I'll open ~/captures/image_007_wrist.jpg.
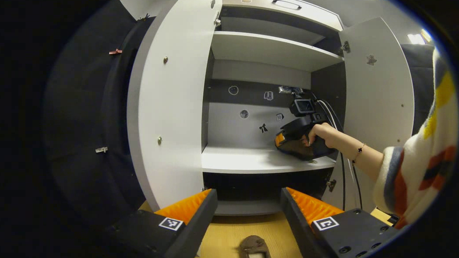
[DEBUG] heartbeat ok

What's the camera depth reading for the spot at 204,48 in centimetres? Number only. 28.1
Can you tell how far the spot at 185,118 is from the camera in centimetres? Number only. 24.3
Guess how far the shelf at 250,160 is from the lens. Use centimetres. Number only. 44.8
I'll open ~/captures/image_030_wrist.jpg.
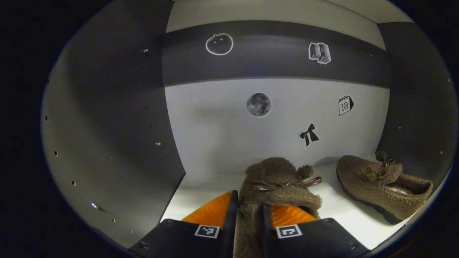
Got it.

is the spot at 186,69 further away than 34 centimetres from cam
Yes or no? No.
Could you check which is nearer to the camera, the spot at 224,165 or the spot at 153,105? spot at 153,105
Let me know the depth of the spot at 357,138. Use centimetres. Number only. 21.5
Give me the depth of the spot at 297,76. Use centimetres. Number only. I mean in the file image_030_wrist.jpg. 18.9
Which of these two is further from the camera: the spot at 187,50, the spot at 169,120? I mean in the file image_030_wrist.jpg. spot at 169,120
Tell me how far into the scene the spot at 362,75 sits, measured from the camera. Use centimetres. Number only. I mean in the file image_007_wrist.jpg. 25.5
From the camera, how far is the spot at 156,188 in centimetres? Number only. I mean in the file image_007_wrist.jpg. 13.4
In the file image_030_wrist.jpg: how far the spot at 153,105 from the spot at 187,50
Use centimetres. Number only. 11.6
